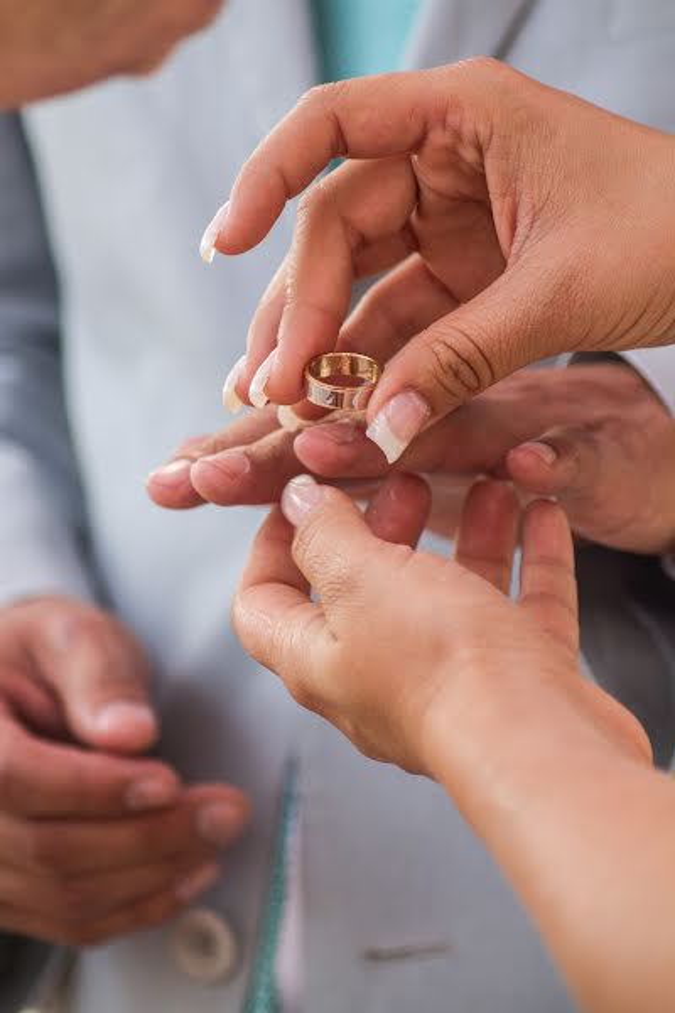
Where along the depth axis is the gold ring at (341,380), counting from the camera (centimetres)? around 45.9 cm
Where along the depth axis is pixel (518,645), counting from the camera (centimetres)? around 35.1 cm
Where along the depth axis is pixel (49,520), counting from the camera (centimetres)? around 58.2 cm
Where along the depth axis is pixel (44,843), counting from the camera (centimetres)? around 50.6 cm
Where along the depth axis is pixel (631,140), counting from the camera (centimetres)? around 40.6 cm
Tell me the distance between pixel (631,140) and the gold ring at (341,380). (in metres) around 0.109 m
